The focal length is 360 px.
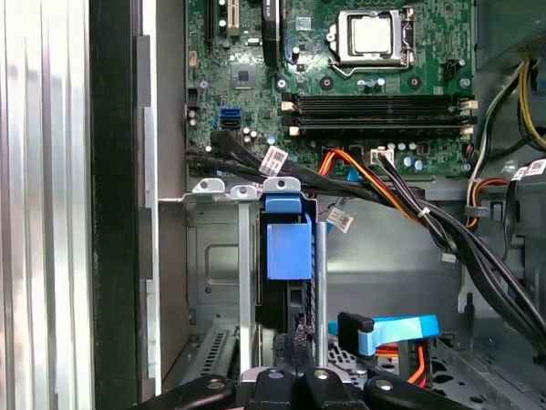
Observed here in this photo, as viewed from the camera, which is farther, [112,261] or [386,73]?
[386,73]

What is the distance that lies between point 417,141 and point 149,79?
23.3 centimetres

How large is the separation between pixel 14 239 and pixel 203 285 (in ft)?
0.61

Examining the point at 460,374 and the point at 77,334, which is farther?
the point at 77,334

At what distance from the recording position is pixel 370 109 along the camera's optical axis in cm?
30.3

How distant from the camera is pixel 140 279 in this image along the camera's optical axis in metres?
0.16

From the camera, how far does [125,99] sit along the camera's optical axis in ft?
0.50

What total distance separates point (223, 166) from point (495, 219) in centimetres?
20.8

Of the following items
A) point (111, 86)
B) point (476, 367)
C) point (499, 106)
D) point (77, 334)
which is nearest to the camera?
point (111, 86)

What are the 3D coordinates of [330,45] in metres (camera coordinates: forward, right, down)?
(0.308, 0.049, -0.137)

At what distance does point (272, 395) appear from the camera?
0.10m

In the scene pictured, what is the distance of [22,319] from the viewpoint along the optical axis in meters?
0.33

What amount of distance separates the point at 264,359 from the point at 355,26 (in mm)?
271

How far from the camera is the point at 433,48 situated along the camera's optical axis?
310 millimetres

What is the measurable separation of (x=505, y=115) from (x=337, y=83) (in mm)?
151

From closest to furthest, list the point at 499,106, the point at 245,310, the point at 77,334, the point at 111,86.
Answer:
the point at 111,86, the point at 245,310, the point at 499,106, the point at 77,334

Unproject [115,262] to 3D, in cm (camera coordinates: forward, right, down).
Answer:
(15.2, -6.7, 2.5)

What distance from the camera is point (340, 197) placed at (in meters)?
0.27

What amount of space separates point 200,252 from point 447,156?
23.1 cm

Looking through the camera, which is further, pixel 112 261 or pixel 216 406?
pixel 112 261

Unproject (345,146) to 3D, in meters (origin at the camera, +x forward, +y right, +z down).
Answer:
(0.305, 0.061, -0.050)

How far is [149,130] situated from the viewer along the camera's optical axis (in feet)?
0.52

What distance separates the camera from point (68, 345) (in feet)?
1.09
